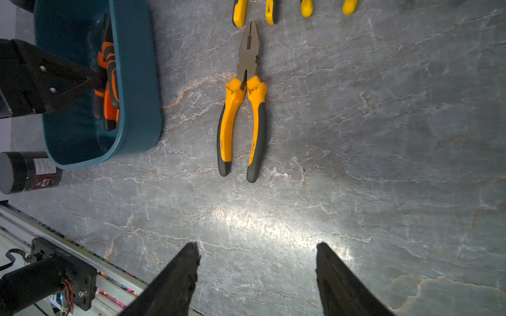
1. In end-effector terms, how much left/right and up/down until the tool tip points at the pliers @ [236, 87] (centimeters)? Return JSON. Use signs: + is right and down.
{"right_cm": -2.2, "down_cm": -6.1}
2. How far left or right should I steer the arm to line up with the white label (centimeters)? Return JSON. Use signs: + is right.
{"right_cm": -38.7}
3. How far does the arm still need to advance before the fingertips are even with the pliers @ [236, 87] (centimeters)? Return JSON.
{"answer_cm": 14.4}
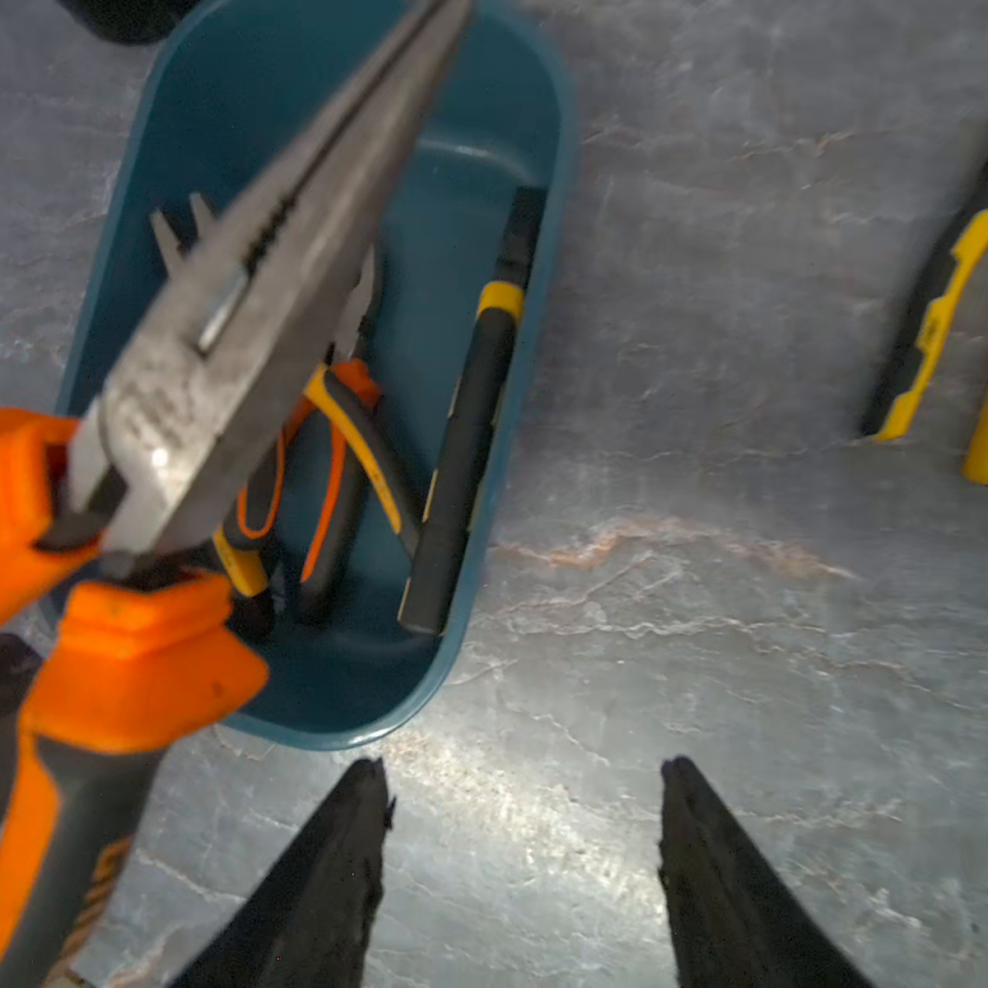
4. In end-effector terms, how much left/right and up/down until the tool tip points at the orange-black blunt-nosed pliers @ [36, 491] (centimeters)? Return JSON. Count right and down as positive.
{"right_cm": -6.4, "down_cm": -5.4}
5. How far left or right should I steer the arm to line up with the dark teal plastic storage box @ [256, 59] (centimeters)? Return JSON. Positive means right.
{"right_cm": -10.5}
6. How far does the arm still need to advance before the fingertips are even with the dark teal plastic storage box (centimeters)? Return JSON.
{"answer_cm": 20.3}
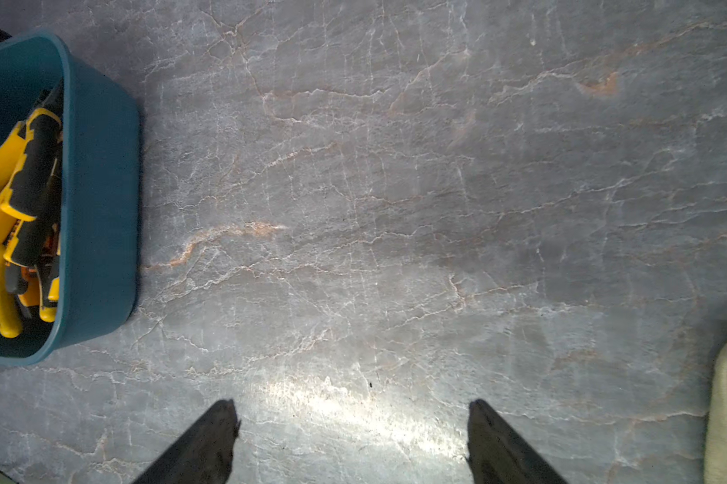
7. In end-effector terms, how much left/right and up/down until the tool tip points at the dark teal storage box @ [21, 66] (centimeters)? Return JSON. Positive means right and down.
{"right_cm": -29.4, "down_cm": -11.1}
8. How far does the arm still need to advance before the fingertips are even with the dark teal storage box (centimeters)? Return JSON.
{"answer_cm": 23.8}
